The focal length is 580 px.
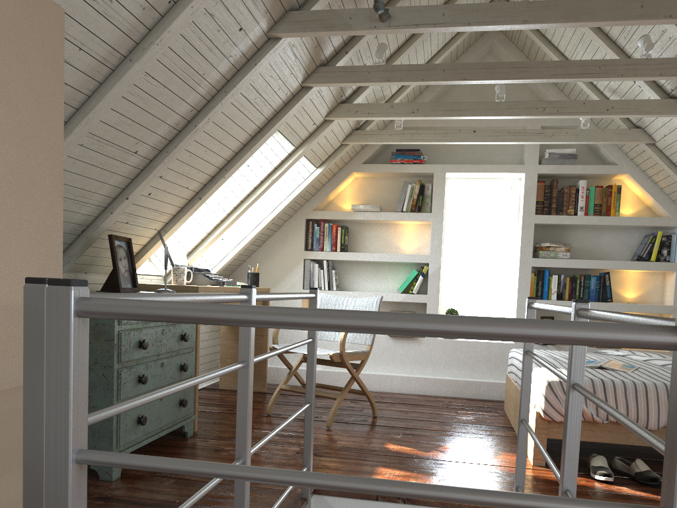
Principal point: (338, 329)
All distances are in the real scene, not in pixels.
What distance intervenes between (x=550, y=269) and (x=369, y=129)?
5.98 ft

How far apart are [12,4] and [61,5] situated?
28 centimetres

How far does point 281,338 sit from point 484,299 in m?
1.77

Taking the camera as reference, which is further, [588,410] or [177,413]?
[177,413]

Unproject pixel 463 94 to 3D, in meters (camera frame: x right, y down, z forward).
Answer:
(1.02, -1.92, 4.74)

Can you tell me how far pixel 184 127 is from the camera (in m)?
2.57

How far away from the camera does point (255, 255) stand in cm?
492

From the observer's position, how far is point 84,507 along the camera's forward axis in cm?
68

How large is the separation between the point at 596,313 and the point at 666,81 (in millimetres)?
2794

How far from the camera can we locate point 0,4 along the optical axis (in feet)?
4.41

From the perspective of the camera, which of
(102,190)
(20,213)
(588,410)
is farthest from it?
(588,410)

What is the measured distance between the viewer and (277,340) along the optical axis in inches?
147

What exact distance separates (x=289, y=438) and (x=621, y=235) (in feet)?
10.4

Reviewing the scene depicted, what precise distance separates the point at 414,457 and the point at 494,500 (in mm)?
2385

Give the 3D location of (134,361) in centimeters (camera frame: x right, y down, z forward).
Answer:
(-88, 14, 250)

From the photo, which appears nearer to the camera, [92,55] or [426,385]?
[92,55]

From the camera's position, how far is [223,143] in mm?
2958

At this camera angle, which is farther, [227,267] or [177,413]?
[227,267]

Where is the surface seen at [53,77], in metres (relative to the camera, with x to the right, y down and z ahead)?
(-0.75, -0.66, 1.54)

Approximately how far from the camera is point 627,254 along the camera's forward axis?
4592 millimetres

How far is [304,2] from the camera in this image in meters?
2.45

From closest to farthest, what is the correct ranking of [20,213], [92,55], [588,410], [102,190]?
[20,213], [92,55], [102,190], [588,410]

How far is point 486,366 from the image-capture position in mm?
4641
